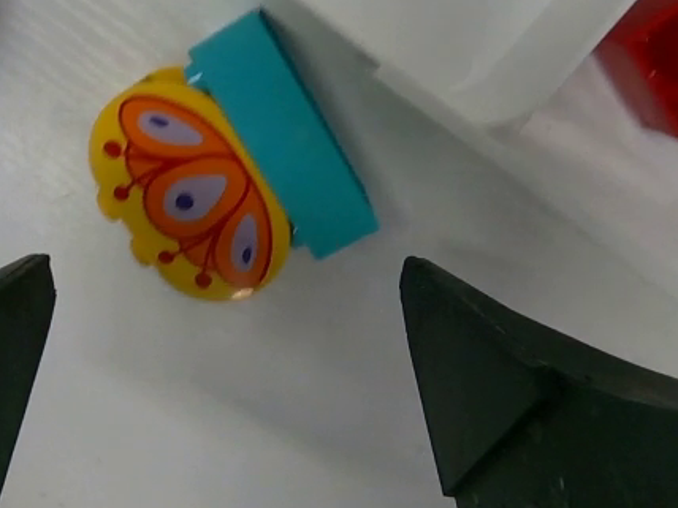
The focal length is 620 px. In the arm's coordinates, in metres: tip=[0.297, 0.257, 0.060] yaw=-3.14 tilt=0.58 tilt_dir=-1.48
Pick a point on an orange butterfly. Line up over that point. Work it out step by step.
Orange butterfly: pixel (176, 173)
Spot straight below the gripper: (229, 248)
Offset right in the image ≈ -0.013 m
Offset up in the image ≈ 0.021 m
Image right, in the arm's axes = (cos(yaw), sin(yaw)) = (cos(-3.14), sin(-3.14)) = (-1.000, -0.002)
Image up, in the arm's axes = (-sin(yaw), cos(yaw)) = (0.002, -1.000)
Move = offset right · image right + offset up · image up = -0.013 · (-1.000, -0.002) + 0.021 · (0.002, -1.000) = (0.013, -0.021) m
Goal = tip + move = (0.297, 0.257) + (0.013, -0.021) = (0.310, 0.236) m
Length of the move = √(0.013² + (-0.021)²) = 0.025 m
Already lined up (within 0.02 m)? 0.025 ≥ 0.02, so no
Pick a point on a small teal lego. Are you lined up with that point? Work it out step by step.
Small teal lego: pixel (239, 65)
Spot straight below the gripper: (229, 248)
Offset right in the image ≈ 0.003 m
Offset up in the image ≈ 0.048 m
Image right, in the arm's axes = (cos(yaw), sin(yaw)) = (cos(-3.14), sin(-3.14)) = (-1.000, -0.002)
Image up, in the arm's axes = (-sin(yaw), cos(yaw)) = (0.002, -1.000)
Move = offset right · image right + offset up · image up = 0.003 · (-1.000, -0.002) + 0.048 · (0.002, -1.000) = (-0.003, -0.048) m
Goal = tip + move = (0.297, 0.257) + (-0.003, -0.048) = (0.294, 0.209) m
Length of the move = √((-0.003)² + (-0.048)²) = 0.048 m
Lined up (within 0.02 m)? 0.048 ≥ 0.02, so no
